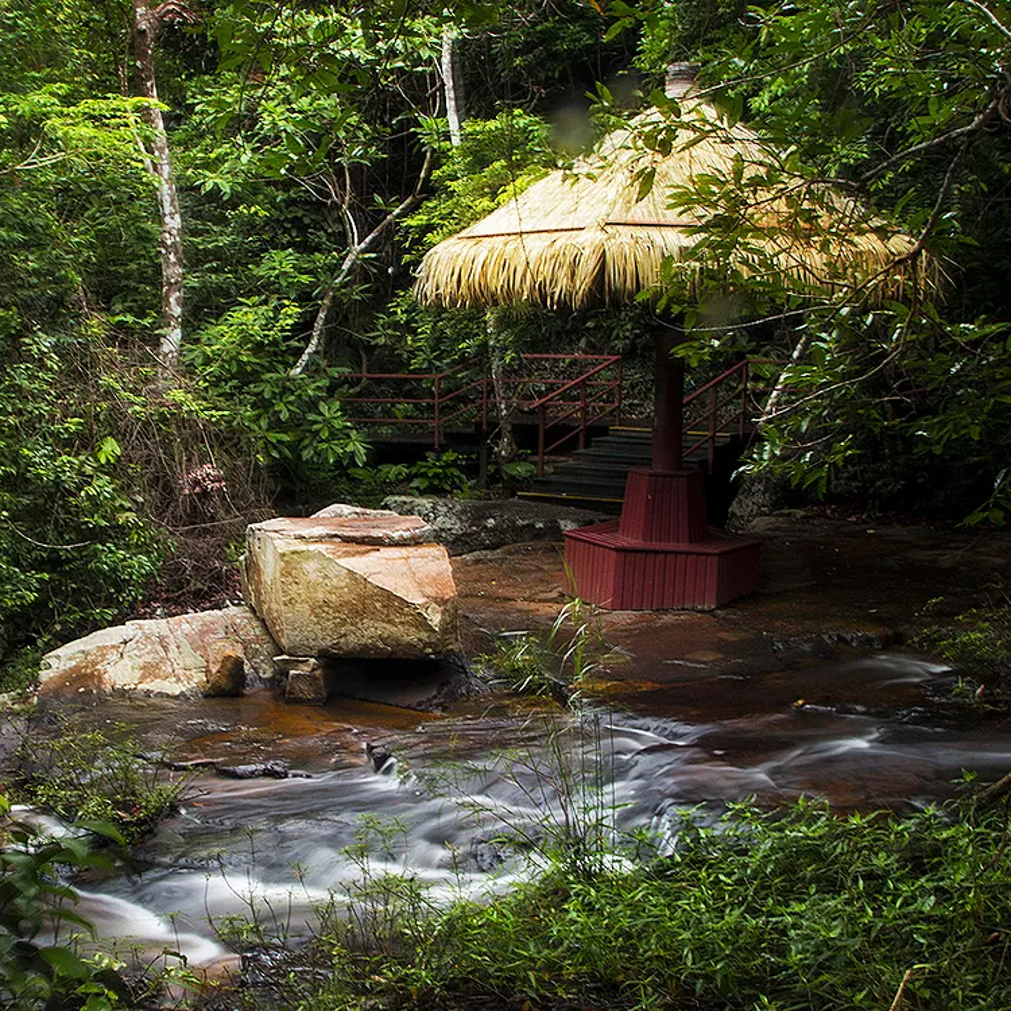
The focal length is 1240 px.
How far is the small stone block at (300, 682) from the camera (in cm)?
680.1
